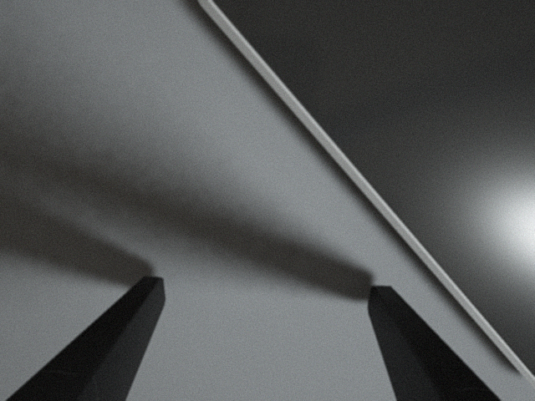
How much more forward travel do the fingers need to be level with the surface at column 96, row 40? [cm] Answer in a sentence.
Looking down the gripper's axis, the fingertips are behind the surface at column 96, row 40 by 0.5 cm.
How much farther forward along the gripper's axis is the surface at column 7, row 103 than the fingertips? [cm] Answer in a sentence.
The forward distance from the fingertips along the tool axis to the surface at column 7, row 103 is 0.5 cm.
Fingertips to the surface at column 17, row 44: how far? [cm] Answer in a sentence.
The gap between the jaw tips and the surface at column 17, row 44 is about 8.1 cm.
